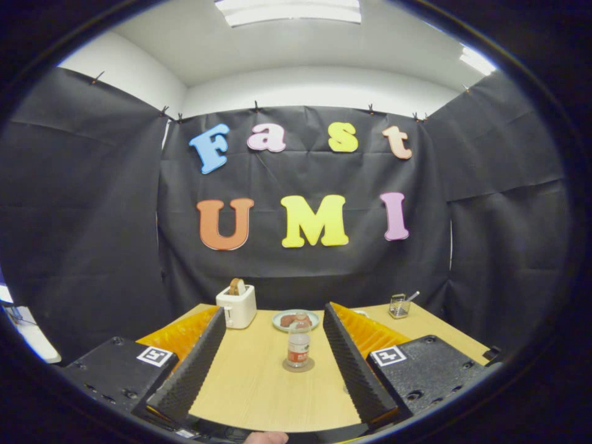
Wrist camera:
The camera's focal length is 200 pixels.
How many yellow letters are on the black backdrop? There are two yellow letters on the backdrop.
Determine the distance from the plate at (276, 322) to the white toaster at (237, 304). 0.194 m
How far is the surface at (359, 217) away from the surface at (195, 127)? 1.274 m
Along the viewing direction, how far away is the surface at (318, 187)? 1.106 m
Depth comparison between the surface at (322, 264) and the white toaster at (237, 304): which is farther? The surface at (322, 264)
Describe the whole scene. A fisheye view shows a gripper with two black and orange fingers reaching over a light-coloured table. On the table are a white toaster with bread in it, a plate of food, a clear bottle and a small wire holder. Behind it, black cloth hangs with big colourful letters spelling "Fast UMI".
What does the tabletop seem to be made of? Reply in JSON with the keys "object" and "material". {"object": "tabletop", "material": "wood or wood-look laminate"}
